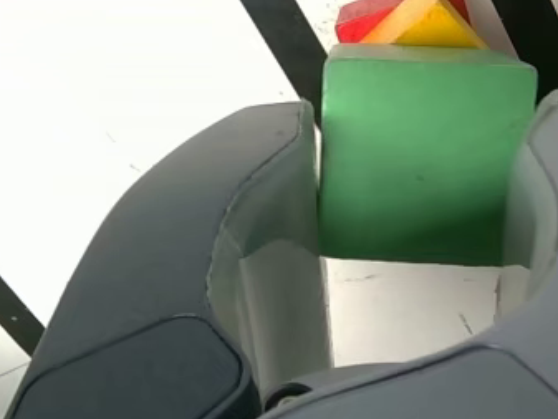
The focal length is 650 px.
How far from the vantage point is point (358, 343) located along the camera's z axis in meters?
0.299

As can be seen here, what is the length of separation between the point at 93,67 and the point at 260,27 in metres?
0.070

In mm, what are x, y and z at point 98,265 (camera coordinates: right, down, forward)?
(-23, 7, 85)

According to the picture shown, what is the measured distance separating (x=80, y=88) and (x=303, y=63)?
91 millimetres

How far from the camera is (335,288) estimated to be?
287 mm

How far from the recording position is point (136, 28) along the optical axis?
0.246 metres

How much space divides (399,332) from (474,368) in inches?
9.33

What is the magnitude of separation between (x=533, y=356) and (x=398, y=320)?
23.3 cm

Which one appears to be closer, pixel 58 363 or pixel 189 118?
pixel 58 363

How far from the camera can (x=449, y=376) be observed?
6.1 centimetres

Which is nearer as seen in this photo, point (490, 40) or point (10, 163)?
point (490, 40)

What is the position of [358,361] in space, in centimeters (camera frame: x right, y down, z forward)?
(3.7, 7.0, 30.4)

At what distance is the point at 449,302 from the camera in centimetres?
28.1

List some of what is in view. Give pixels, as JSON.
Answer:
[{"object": "green cube", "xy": [423, 154]}, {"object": "yellow cube", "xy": [426, 25]}]

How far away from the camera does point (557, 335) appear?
63 millimetres

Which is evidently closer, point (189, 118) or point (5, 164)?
point (189, 118)

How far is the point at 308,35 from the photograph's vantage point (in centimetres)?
23.7

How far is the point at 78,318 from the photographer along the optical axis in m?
0.078
